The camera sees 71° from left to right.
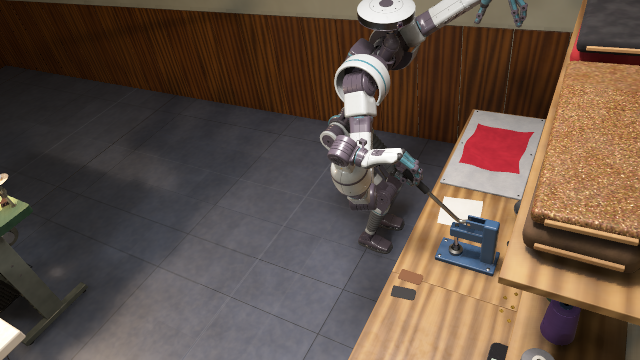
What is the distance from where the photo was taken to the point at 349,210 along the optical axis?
3.094 meters

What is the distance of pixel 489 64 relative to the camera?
2919 millimetres

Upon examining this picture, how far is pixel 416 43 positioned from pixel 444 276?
1141 millimetres

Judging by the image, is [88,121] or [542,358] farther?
[88,121]

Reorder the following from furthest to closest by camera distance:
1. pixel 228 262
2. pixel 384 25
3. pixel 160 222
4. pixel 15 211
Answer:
1. pixel 160 222
2. pixel 228 262
3. pixel 15 211
4. pixel 384 25

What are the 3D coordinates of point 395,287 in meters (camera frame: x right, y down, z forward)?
(0.257, 0.365, 1.535)

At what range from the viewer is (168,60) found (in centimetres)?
447.8

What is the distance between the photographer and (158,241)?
315.9 cm

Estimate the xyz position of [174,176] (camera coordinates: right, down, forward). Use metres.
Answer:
(-1.193, -0.029, 3.704)

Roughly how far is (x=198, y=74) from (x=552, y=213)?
13.401ft

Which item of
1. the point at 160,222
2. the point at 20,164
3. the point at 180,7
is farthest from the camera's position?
the point at 20,164

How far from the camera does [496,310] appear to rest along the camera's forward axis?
1.417m

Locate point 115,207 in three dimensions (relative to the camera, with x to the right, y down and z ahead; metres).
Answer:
(-1.594, 0.214, 3.520)

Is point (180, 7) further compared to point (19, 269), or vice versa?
point (180, 7)

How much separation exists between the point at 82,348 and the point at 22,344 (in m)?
0.411

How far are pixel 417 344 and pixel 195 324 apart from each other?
5.321ft

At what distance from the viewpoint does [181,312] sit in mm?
2675

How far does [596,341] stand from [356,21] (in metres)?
2.682

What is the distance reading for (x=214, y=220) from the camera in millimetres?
3231

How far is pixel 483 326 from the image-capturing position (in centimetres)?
138.4

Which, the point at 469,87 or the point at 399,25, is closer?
the point at 399,25

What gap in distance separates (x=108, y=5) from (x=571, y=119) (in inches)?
180.31

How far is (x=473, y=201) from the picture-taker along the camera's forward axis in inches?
70.02
